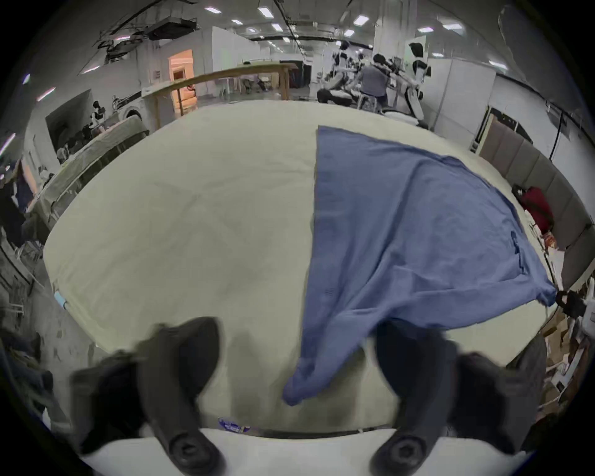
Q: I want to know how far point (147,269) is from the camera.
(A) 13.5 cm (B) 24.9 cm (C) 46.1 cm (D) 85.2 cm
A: (A)
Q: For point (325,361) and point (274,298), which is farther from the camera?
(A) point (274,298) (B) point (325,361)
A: (A)
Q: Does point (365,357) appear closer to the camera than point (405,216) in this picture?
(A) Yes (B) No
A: (A)
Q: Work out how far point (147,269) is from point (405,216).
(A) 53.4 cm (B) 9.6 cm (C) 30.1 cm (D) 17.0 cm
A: (C)
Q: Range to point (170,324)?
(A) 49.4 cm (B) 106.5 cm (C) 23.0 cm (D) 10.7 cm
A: (D)
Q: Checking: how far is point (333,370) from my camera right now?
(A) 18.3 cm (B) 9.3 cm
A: (B)
